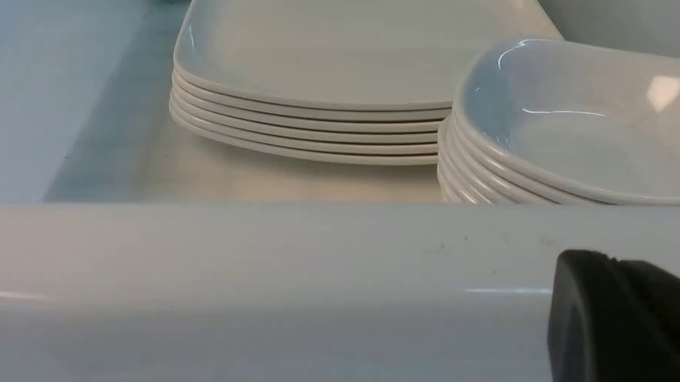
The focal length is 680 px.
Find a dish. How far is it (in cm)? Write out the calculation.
Position in the image: (323, 29)
Endpoints: (181, 28), (555, 29)
Apparent size = √((555 − 181)² + (29 − 28)²) = 374 px
Actual size ≈ 23.2 cm
Depth = focal length × actual size ÷ apparent size = 680 × 23.2 ÷ 374 = 42.2 cm
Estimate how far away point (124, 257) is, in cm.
13.8
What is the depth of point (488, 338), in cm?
13.4
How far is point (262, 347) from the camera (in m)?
0.135
